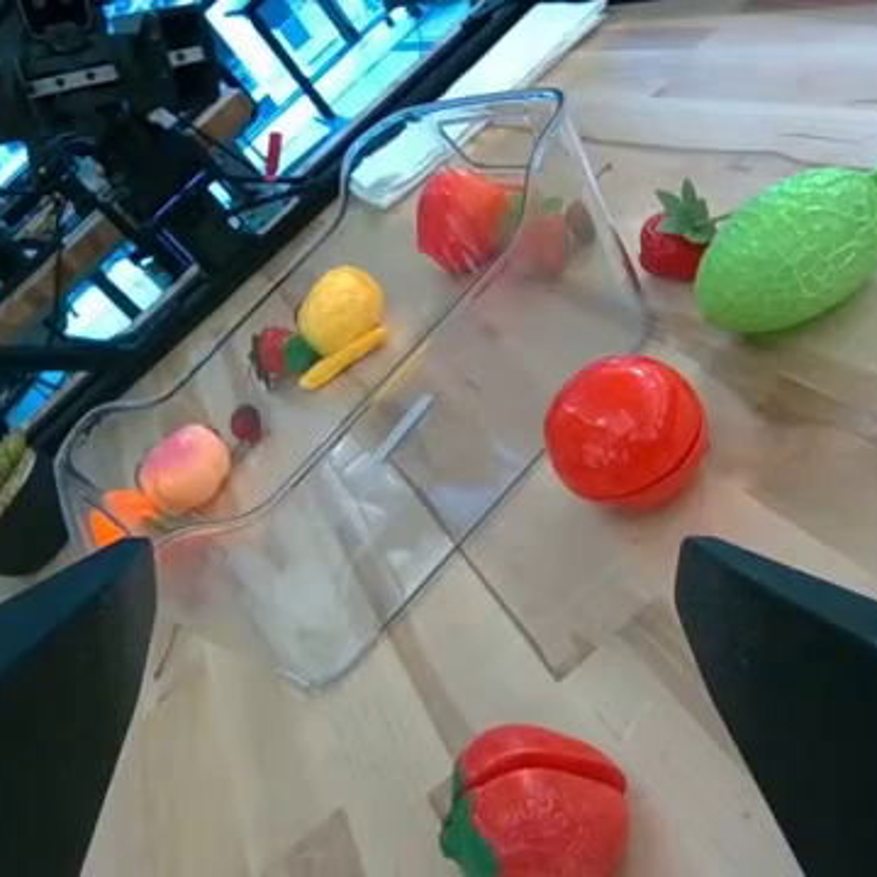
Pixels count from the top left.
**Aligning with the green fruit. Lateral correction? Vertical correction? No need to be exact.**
Right 13 cm, up 2 cm

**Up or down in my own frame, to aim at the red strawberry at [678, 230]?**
Up

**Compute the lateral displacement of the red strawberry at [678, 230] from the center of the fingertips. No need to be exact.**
Right 12 cm

